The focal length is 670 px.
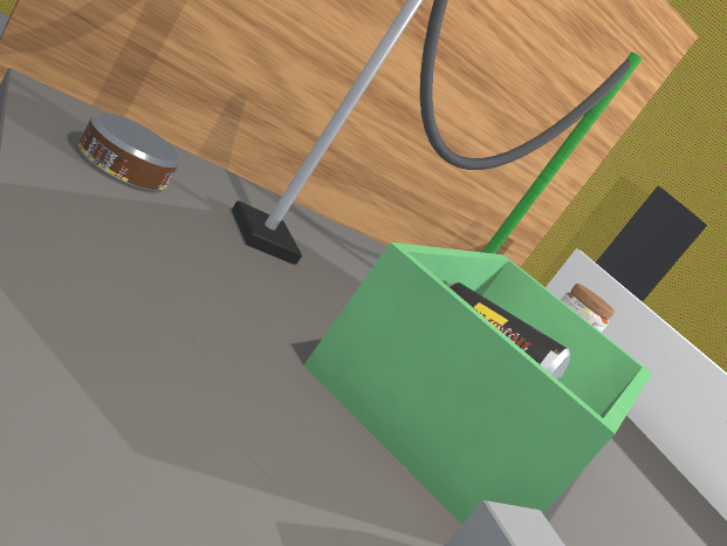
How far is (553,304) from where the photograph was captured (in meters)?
0.72

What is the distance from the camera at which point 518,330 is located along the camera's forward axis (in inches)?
22.27

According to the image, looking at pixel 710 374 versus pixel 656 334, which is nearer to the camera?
pixel 710 374

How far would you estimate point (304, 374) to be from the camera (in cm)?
51.5

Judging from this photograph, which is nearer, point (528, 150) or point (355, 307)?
point (355, 307)

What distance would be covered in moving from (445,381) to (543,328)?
0.29m

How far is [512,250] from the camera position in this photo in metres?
1.24

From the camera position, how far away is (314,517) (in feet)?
1.25

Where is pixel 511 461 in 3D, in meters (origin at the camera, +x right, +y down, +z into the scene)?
(0.099, 0.126, 0.448)

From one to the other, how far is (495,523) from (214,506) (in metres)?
0.16

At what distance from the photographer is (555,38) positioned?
1.03 m

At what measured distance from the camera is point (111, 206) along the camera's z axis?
0.56 meters

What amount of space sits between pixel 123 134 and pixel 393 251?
0.29m

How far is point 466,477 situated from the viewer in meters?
0.46

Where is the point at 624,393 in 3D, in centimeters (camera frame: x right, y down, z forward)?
(20.9, 9.6, 52.9)

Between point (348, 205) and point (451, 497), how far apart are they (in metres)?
0.65

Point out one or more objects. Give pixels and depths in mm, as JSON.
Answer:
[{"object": "can", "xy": [128, 152], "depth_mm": 600}]
